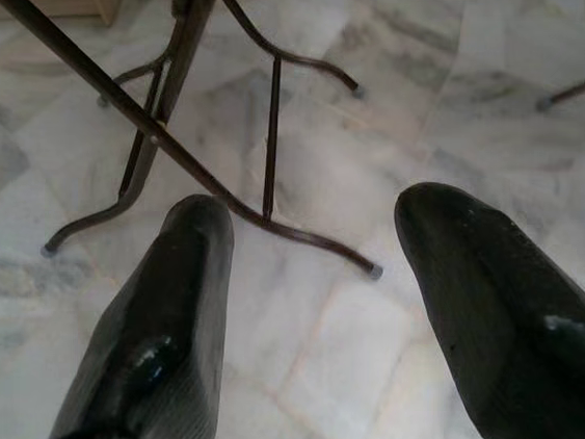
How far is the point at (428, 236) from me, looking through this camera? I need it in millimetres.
about 87 mm
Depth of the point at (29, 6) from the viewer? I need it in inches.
about 15.1 in
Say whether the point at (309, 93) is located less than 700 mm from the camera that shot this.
no
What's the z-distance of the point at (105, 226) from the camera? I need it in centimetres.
about 81.9 cm
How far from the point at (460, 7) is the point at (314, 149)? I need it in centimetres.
about 62.6 cm
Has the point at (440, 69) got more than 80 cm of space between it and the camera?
yes
